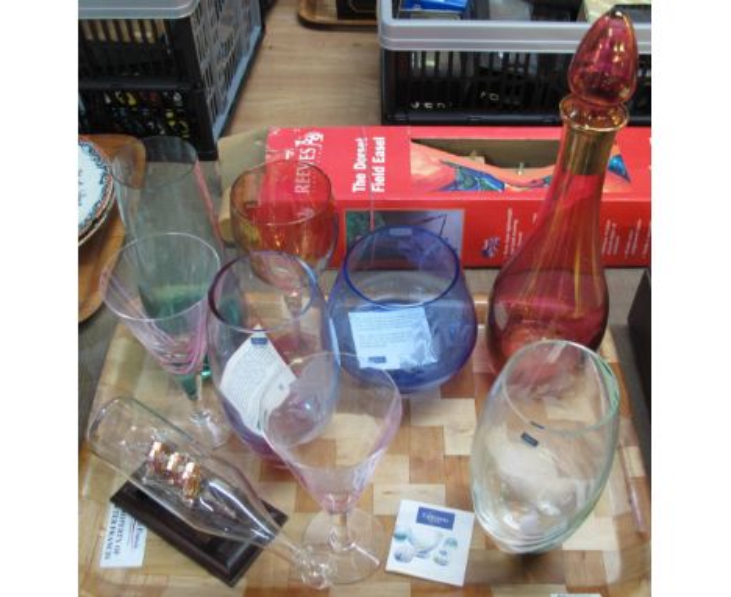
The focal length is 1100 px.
* **the pink tinted wine glass seen at (336, 450) size along longest axis:** 198 mm
* **the clear oval glass vase seen at (544, 446) aperture needed:** 113 mm
* **farther item, the ruby red glass decanter seen at (569, 207) vs the red cardboard box seen at (467, 183):** the red cardboard box
* **the ruby red glass decanter seen at (569, 207) max extent:** 337 mm
* **distance from the red cardboard box seen at (467, 183) to the ruby red glass decanter seen at (569, 207):** 223 mm
* **range the pink tinted wine glass seen at (336, 450) to the clear oval glass vase seen at (544, 446):** 188 mm
* **deeper of the pink tinted wine glass seen at (336, 450) and the wooden tray seen at (99, 241):** the wooden tray
